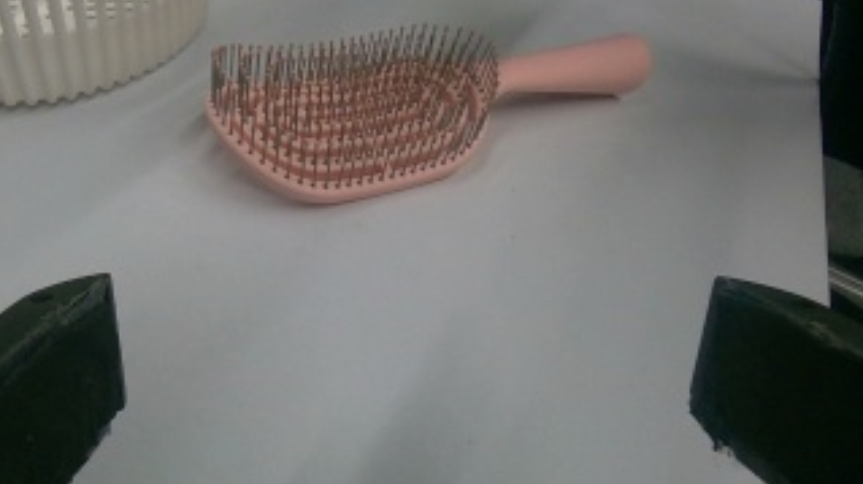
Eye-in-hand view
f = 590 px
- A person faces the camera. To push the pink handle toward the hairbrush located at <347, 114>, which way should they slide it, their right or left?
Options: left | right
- right
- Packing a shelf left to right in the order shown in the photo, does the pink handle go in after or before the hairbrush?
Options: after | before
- after
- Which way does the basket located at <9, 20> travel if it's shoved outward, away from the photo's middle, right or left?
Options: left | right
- left
